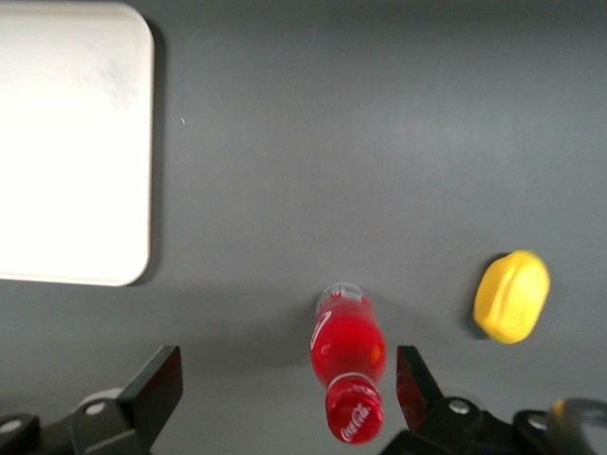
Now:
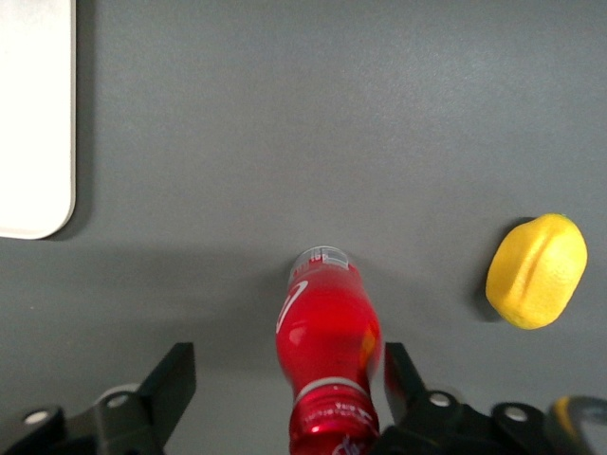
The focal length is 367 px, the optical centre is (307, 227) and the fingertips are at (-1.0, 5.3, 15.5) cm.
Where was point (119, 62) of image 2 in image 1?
[181, 149]
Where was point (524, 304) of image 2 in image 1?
[501, 323]
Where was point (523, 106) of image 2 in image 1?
[492, 167]
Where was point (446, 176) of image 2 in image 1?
[436, 224]
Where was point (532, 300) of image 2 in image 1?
[507, 319]
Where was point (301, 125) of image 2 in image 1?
[319, 189]
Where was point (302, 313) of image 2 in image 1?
[328, 334]
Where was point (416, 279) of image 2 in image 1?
[418, 306]
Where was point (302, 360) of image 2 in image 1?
[330, 364]
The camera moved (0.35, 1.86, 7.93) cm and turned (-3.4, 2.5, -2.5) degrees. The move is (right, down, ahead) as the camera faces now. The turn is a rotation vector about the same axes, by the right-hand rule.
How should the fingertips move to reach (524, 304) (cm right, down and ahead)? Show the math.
Same point in image 1: (501, 323)
Lens distortion: small
Corrected for the turn = (501, 323) rotated by (3.4, -2.5, 2.5) degrees = (475, 306)
Parallax in x = 475 − 524 = -49 px
Pixels from centre = 475 − 307 = 168 px
Depth = (focal length × move right − pixels from centre × move ahead) / parallax = (367 × 0.35 − 168 × 7.93) / (-49) = (128.45 − 1332.24) / (-49) = -1203.79 / (-49) = 24.6 cm
Right of the camera = (x − centre x) × depth / focal length = (524 − 307) × 24.6 / 367 = 14.5 cm
Down from the camera = (y − centre y) × depth / focal length = (304 − 227) × 24.6 / 367 = 5.2 cm
From the fingertips = (right, down, depth) − fingertips = (14.5, 5.2, 24.6) − (-1.0, 5.3, 15.5) = (15.5, -0.1, 9.1) cm
Would the fingertips close on that exact spot? no
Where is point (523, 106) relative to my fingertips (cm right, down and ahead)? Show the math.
Same point in image 1: (492, 167)
Lens distortion: small
Corrected for the turn = (492, 167) rotated by (3.4, -2.5, 2.5) degrees = (477, 154)
Parallax in y = 154 − 106 = 48 px
Pixels from centre = 154 − 227 = -73 px
Depth = (focal length × move down − pixels from centre × move ahead) / parallax = (367 × 1.86 − (-73) × 7.93) / 48 = (682.62 − (-578.89)) / 48 = 1261.51 / 48 = 26.3 cm
Right of the camera ≈ 15.7 cm
Down from the camera ≈ -8.8 cm
From the fingertips = (right, down, depth) − fingertips = (15.7, -8.8, 26.3) − (-1.0, 5.3, 15.5) = (16.7, -14.1, 10.8) cm
Would the fingertips close on that exact spot? no
